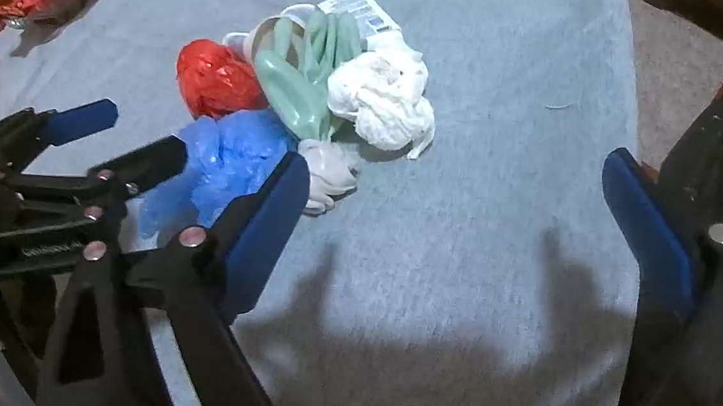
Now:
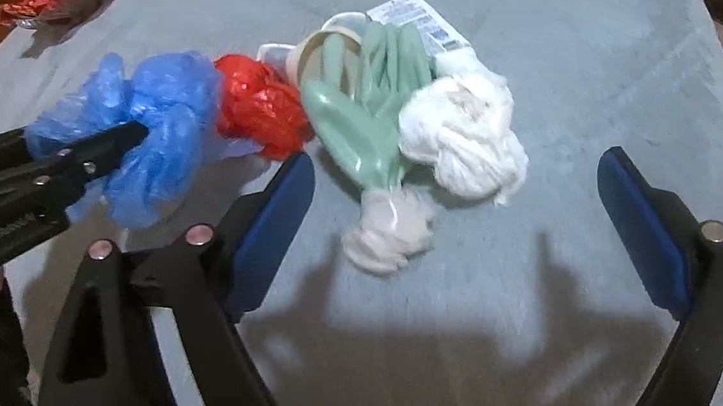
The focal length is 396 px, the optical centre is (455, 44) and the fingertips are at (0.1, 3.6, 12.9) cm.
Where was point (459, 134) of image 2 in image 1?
[375, 93]
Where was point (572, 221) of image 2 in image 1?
[473, 175]
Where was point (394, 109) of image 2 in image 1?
[327, 77]
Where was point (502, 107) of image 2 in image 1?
[415, 76]
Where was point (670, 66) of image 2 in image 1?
[576, 45]
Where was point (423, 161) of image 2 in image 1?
[347, 117]
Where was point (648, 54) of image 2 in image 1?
[560, 35]
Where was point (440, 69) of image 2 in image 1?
[370, 48]
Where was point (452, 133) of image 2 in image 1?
[369, 93]
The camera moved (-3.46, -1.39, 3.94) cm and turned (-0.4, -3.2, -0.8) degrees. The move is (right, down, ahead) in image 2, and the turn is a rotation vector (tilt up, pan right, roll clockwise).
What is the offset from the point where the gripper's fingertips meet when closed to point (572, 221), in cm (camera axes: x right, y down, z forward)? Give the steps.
Same point in image 1: (473, 175)
Lens distortion: too large to triangulate
Estimated depth ≈ 16.4 cm
Right of the camera ≈ 5.4 cm
Down from the camera ≈ 8.2 cm
Offset = (right, down, depth) - fingertips = (5.4, 8.2, 16.4) - (0.1, 3.6, 12.9) = (5.3, 4.6, 3.5) cm
Is that point where the fingertips would close? no
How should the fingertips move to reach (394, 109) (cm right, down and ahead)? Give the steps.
Same point in image 1: (327, 77)
Lens distortion: too large to triangulate
Estimated depth ≈ 19.4 cm
Right of the camera = (x - centre x) · depth / focal length = (394 - 455) · 19.4 / 396 = -3.0 cm
Down from the camera = (y - centre y) · depth / focal length = (109 - 44) · 19.4 / 396 = 3.2 cm
Offset = (right, down, depth) - fingertips = (-3.0, 3.2, 19.4) - (0.1, 3.6, 12.9) = (-3.1, -0.4, 6.5) cm
Is that point where the fingertips would close? no
